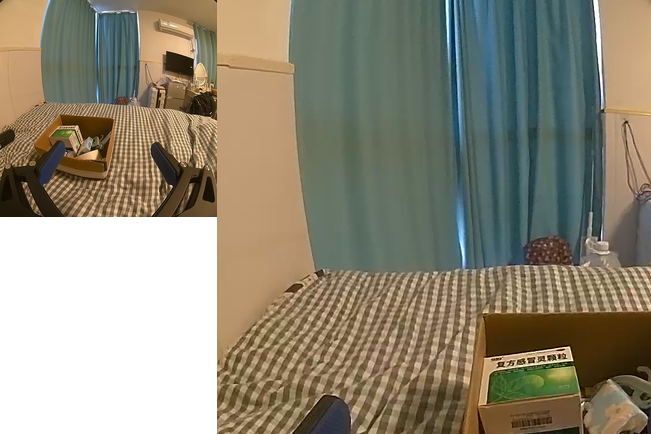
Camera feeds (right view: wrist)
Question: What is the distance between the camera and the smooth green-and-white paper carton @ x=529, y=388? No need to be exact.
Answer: ~28 cm.

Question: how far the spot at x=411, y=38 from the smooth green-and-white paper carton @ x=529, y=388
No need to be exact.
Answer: ~167 cm.

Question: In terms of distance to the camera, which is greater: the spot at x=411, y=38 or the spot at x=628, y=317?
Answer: The spot at x=411, y=38.

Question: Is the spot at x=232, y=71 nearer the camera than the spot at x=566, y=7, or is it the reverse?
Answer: The spot at x=232, y=71.

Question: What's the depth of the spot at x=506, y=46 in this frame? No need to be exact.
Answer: ~220 cm.

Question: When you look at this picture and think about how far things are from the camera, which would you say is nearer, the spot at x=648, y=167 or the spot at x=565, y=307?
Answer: The spot at x=565, y=307.

